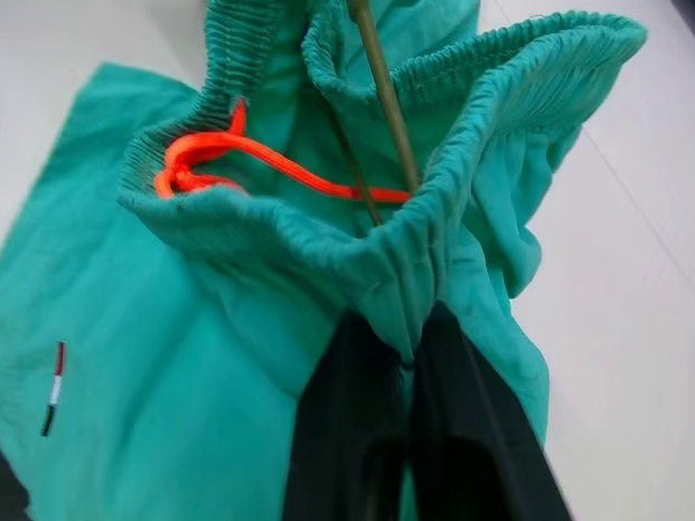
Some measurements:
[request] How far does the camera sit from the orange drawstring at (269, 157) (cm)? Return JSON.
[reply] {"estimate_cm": 12.5}
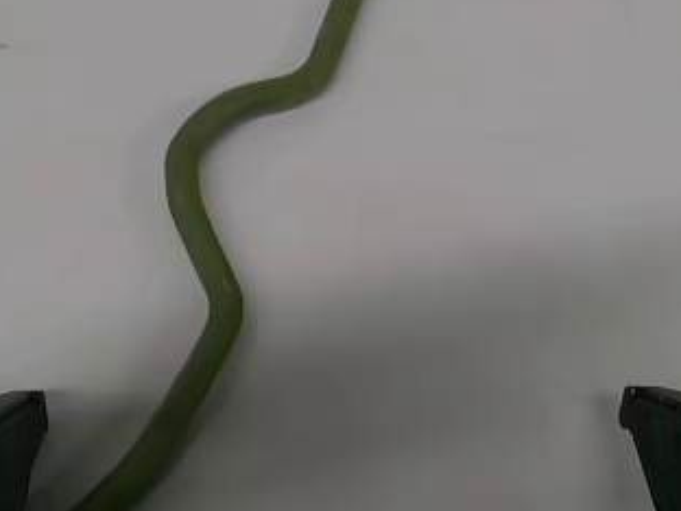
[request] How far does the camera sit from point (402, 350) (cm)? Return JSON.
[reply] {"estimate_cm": 10.9}
